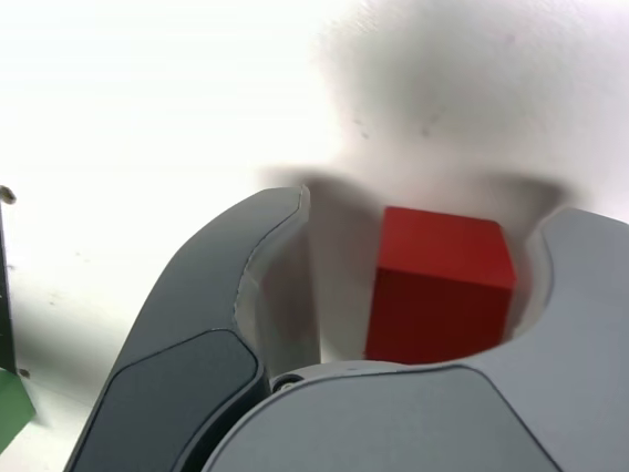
* **how much farther point column 90, row 326 is than point column 504, row 7:** 4 inches.
* **which nearer point column 274, row 145 or point column 419, row 259:** Point column 419, row 259.
* **real distance point column 456, row 9 to point column 419, row 259:** 3 inches.
* **true distance point column 90, row 326 to the red cube at column 441, row 286:** 8 inches.
* **lens-to-red cube at column 441, row 286 distance:** 5 inches.
